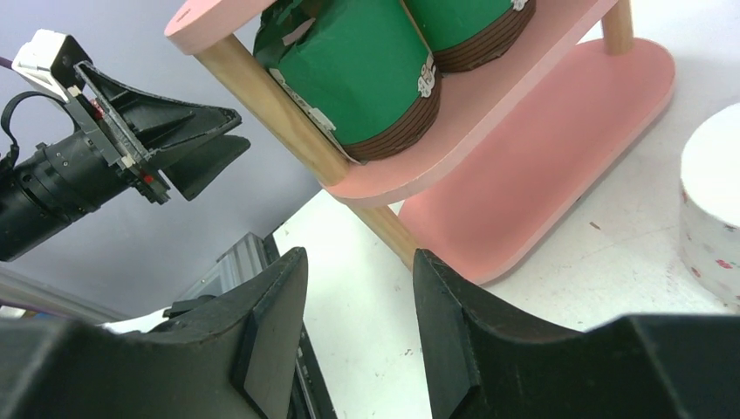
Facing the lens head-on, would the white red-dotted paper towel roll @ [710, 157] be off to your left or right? left
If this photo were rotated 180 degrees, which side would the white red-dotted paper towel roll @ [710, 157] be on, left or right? left
